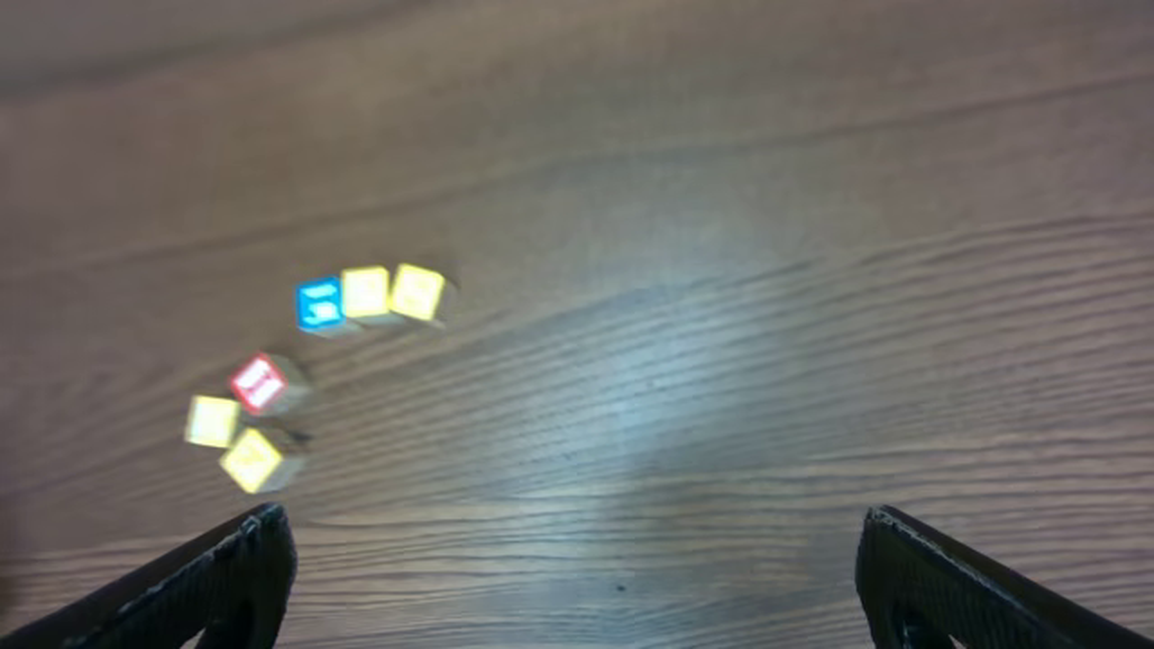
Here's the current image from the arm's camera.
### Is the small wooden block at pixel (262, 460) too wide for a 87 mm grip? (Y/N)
N

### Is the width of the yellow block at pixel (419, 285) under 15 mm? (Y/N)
N

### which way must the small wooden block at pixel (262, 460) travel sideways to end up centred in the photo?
Right

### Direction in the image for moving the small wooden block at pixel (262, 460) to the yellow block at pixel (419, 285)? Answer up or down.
Up

